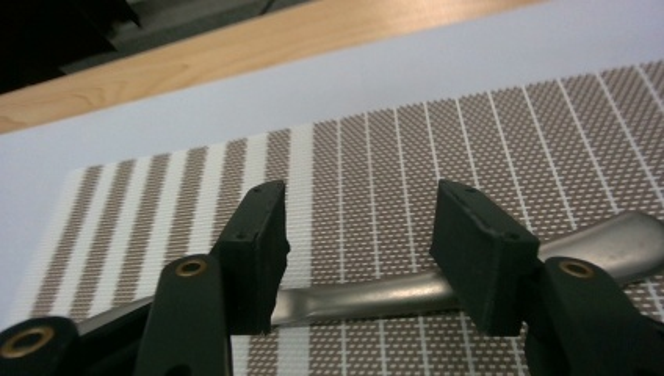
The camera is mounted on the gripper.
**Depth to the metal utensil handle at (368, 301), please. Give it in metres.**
0.109

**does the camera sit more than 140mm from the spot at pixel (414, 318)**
no

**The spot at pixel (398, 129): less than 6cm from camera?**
no

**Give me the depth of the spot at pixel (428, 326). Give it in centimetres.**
10.7

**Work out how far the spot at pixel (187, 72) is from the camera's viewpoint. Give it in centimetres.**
24.3

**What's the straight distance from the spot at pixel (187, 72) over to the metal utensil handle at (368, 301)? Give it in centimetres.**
21.3

